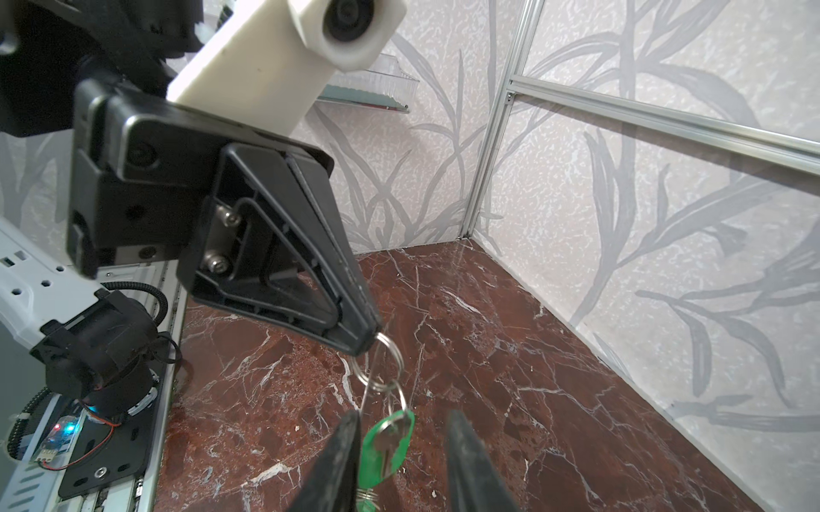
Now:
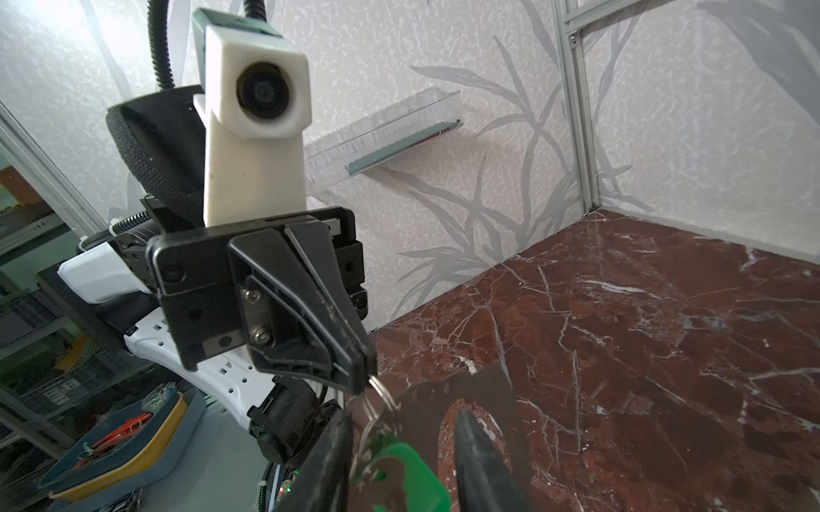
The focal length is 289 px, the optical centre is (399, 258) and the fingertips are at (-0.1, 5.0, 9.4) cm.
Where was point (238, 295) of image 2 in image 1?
[206, 209]
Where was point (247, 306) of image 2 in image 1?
[216, 227]
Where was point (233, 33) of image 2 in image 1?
out of view
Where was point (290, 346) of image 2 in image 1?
[251, 284]
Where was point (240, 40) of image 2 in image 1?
out of view
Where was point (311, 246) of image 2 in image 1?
[318, 192]
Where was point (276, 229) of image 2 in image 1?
[280, 155]
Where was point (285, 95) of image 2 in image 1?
[364, 25]
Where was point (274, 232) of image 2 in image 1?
[279, 158]
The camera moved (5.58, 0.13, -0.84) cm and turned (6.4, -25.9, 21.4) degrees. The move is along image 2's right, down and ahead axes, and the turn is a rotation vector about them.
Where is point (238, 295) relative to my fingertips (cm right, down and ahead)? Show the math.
In image 1: (206, 209)
Lens distortion: small
Without the rotation = (206, 209) rotated by (-6.4, 25.9, -21.4) degrees = (359, 286)
Disparity in x = 359 − 238 = 121 px
Pixels from centre = 359 − 399 = -40 px
Depth = (focal length × move right − pixels from centre × move ahead) ÷ disparity = (289 × 5.58 − (-40) × (-0.84)) ÷ 121 = (1612.62 − 33.6) ÷ 121 = 1579.02 ÷ 121 = 13.0 cm
Right of the camera = (x − centre x) × depth ÷ focal length = (238 − 399) × 13.0 ÷ 289 = -7.2 cm
Down from the camera = (y − centre y) × depth ÷ focal length = (295 − 258) × 13.0 ÷ 289 = 1.7 cm
Offset = (right, down, depth) − fingertips = (-7.2, 1.7, 13.0) − (-0.1, 5.0, 9.4) = (-7.1, -3.3, 3.6) cm
Would closing now pinch that exact spot? no
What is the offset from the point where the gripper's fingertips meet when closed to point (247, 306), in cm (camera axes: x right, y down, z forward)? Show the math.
In image 1: (216, 227)
Lens distortion: small
Without the rotation = (216, 227) rotated by (-6.4, 25.9, -21.4) degrees = (370, 298)
Disparity in x = 370 − 247 = 123 px
Pixels from centre = 370 − 399 = -29 px
Depth = (focal length × move right − pixels from centre × move ahead) ÷ disparity = (289 × 5.58 − (-29) × (-0.84)) ÷ 123 = (1612.62 − 24.36) ÷ 123 = 1588.26 ÷ 123 = 12.9 cm
Right of the camera = (x − centre x) × depth ÷ focal length = (247 − 399) × 12.9 ÷ 289 = -6.8 cm
Down from the camera = (y − centre y) × depth ÷ focal length = (306 − 258) × 12.9 ÷ 289 = 2.1 cm
Offset = (right, down, depth) − fingertips = (-6.8, 2.1, 12.9) − (-0.1, 5.0, 9.4) = (-6.7, -2.9, 3.5) cm
Would closing now pinch that exact spot? no
